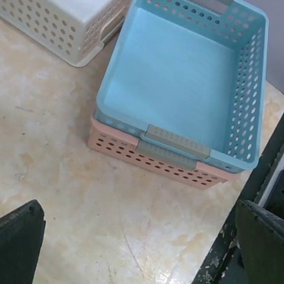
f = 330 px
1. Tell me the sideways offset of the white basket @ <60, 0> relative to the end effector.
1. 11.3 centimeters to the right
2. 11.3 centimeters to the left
2.
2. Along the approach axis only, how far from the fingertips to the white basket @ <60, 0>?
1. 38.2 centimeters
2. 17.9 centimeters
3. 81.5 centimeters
1.
